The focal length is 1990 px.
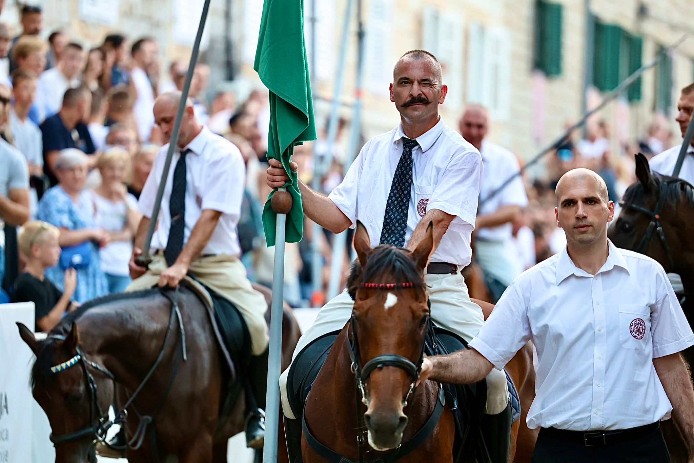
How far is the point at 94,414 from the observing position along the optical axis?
36.9ft

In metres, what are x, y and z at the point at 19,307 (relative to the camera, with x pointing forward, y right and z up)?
(13.80, -2.28, -0.53)

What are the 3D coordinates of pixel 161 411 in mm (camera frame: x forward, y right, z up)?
(12586, -1175, -1141)

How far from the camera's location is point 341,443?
8500 mm

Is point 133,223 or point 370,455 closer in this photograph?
point 370,455

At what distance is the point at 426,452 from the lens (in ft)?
27.9

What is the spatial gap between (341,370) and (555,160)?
30728 millimetres

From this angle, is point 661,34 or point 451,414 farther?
point 661,34

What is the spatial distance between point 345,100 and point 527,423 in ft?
88.3

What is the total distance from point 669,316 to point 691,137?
4.19 m

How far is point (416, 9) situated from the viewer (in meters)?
42.7

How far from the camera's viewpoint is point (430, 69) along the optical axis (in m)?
9.52

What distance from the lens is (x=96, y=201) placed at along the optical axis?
19187mm

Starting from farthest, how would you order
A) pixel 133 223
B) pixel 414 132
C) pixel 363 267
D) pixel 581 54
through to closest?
pixel 581 54 > pixel 133 223 > pixel 414 132 > pixel 363 267

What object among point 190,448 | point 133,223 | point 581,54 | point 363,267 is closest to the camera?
point 363,267

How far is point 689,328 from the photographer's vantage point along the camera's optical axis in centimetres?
848

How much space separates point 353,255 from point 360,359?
2101 centimetres

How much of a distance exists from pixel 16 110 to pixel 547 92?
3452 centimetres

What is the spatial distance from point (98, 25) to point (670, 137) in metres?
25.7

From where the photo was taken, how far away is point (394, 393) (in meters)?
7.13

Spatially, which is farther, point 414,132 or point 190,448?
point 190,448

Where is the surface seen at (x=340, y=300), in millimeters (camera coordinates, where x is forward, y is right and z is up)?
(9953, -33, -344)

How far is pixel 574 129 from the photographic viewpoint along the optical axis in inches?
752
